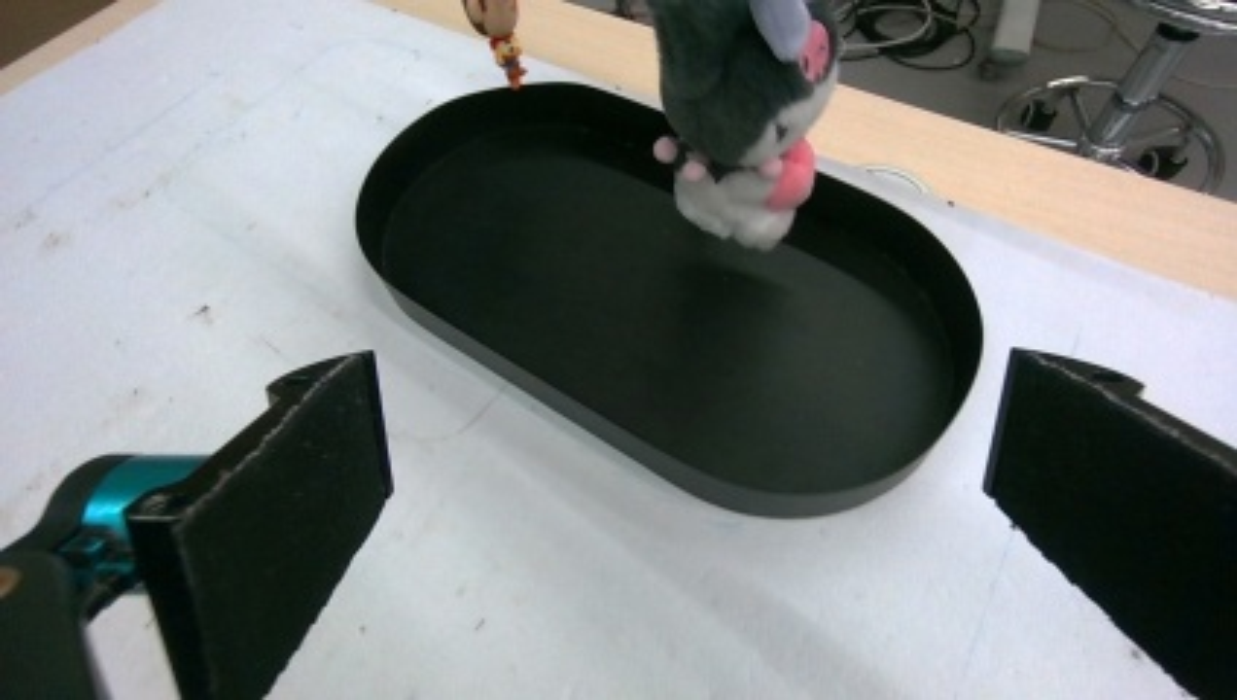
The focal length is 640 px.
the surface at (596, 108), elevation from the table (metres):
0.024
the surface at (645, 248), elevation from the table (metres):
0.000
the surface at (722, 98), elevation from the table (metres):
0.102
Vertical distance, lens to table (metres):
0.242
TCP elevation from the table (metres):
0.143
